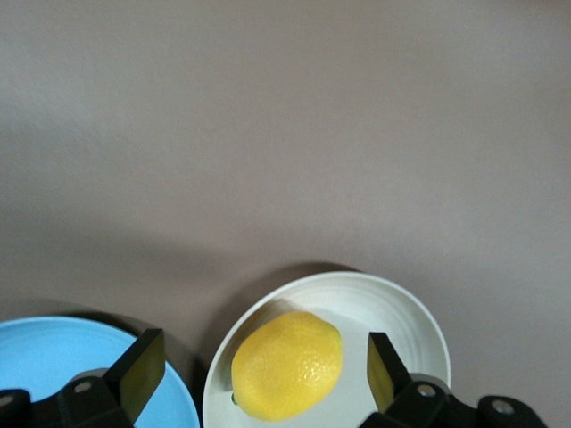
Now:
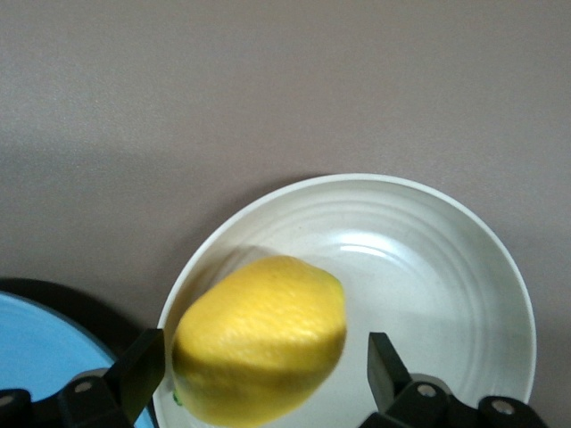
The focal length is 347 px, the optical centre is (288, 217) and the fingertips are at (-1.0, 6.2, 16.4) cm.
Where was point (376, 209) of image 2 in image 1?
[361, 291]
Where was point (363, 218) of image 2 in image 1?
[351, 295]
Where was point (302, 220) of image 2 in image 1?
[311, 293]
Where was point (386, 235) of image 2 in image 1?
[365, 307]
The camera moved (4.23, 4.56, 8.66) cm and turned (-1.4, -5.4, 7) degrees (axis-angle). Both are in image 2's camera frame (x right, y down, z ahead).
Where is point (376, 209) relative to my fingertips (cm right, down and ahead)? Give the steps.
In image 1: (361, 291)
Lens distortion: small
Without the rotation = (361, 291) rotated by (1.4, 5.4, -7) degrees = (404, 272)
Shift in y = 272 - 209 = 63 px
Pixels from centre = 272 - 217 = 55 px
Depth = (focal length * move down - pixels from centre * move ahead) / shift = (347 * 4.56 - 55 * 8.66) / 63 = (1582.32 - 476.3) / 63 = 1106.02 / 63 = 17.6 cm
Right of the camera = (x - centre x) * depth / focal length = (376 - 288) * 17.6 / 347 = 4.5 cm
Down from the camera = (y - centre y) * depth / focal length = (209 - 217) * 17.6 / 347 = -0.4 cm
Offset = (right, down, depth) - fingertips = (4.5, -0.4, 17.6) - (-1.0, 6.2, 16.4) = (5.5, -6.6, 1.2) cm
Would closing now pinch that exact spot? no
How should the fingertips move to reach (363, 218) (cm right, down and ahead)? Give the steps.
In image 1: (351, 295)
Lens distortion: small
Without the rotation = (351, 295) rotated by (1.4, 5.4, -7) degrees = (394, 277)
Shift in y = 277 - 218 = 59 px
Pixels from centre = 277 - 217 = 60 px
Depth = (focal length * move down - pixels from centre * move ahead) / shift = (347 * 4.56 - 60 * 8.66) / 59 = (1582.32 - 519.6) / 59 = 1062.72 / 59 = 18.0 cm
Right of the camera = (x - centre x) * depth / focal length = (363 - 288) * 18.0 / 347 = 3.9 cm
Down from the camera = (y - centre y) * depth / focal length = (218 - 217) * 18.0 / 347 = 0.1 cm
Offset = (right, down, depth) - fingertips = (3.9, 0.1, 18.0) - (-1.0, 6.2, 16.4) = (4.9, -6.1, 1.6) cm
Would closing now pinch that exact spot? no
